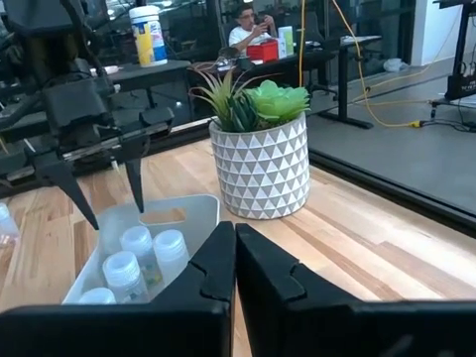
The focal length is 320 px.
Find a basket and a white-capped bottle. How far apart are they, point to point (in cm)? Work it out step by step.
Basket: at (198, 206), depth ≈ 35.9 cm
White-capped bottle: at (121, 269), depth ≈ 29.9 cm
Offset in the image plane ≈ 8.8 cm
Depth offset = 35.9 - 29.9 = 6.0 cm
Straight-line distance = sqrt(offset in the image plane^2 + depth offset^2) = sqrt(8.8^2 + 6.0^2) = 10.7 cm
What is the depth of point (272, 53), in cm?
266.5
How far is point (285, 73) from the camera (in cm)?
272.5
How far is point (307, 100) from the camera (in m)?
0.415
